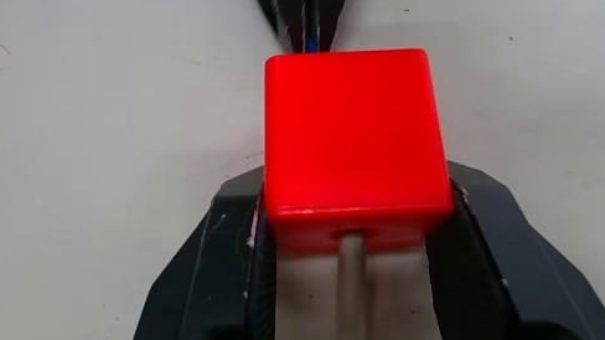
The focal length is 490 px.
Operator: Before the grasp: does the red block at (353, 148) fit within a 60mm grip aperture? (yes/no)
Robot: yes
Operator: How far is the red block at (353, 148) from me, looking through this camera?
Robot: 7.7cm.
